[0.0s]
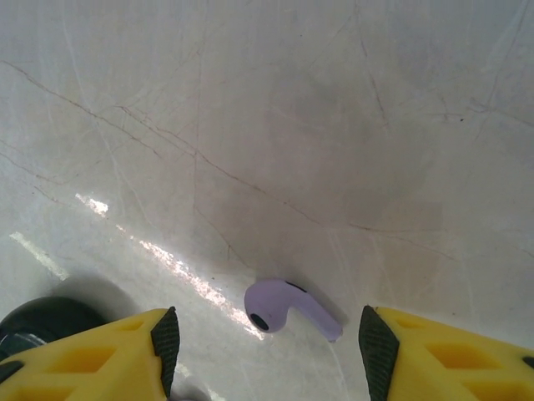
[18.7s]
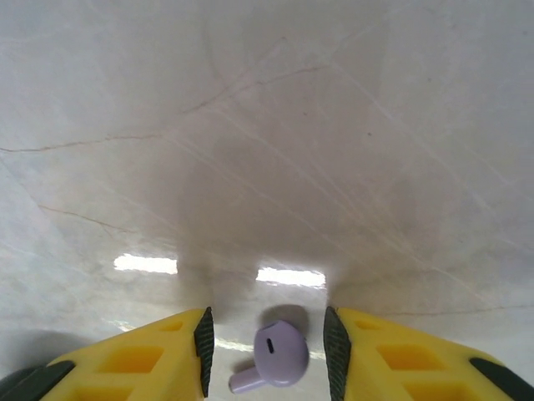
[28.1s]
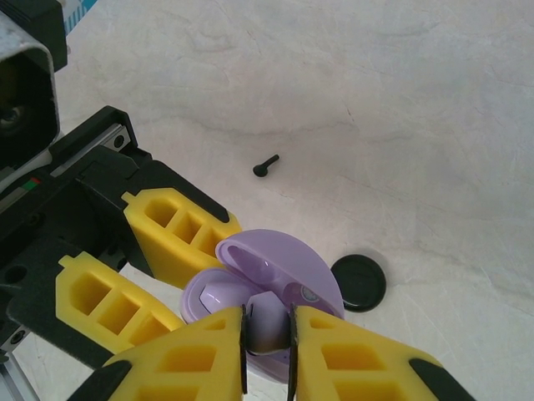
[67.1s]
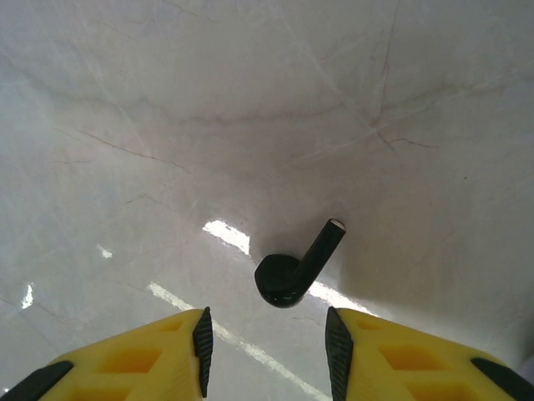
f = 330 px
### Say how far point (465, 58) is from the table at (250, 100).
About 53 mm.

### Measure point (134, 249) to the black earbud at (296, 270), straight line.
About 65 mm.

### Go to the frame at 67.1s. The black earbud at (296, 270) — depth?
About 97 mm.

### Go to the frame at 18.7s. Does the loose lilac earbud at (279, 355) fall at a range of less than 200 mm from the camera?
Yes.

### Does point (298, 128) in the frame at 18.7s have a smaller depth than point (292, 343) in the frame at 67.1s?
Yes.

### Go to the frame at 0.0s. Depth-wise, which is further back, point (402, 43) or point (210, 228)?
Point (210, 228).

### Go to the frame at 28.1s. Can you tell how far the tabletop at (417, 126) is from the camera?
About 327 mm.

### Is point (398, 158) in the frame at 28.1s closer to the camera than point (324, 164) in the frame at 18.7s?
No.

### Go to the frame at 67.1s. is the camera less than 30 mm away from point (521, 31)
No.

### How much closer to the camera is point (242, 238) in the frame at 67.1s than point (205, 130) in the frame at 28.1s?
297 mm.

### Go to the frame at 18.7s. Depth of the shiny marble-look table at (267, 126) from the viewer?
About 73 mm.

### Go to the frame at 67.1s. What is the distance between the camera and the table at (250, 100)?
About 92 mm.

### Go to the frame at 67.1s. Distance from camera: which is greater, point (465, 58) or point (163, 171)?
Point (163, 171).

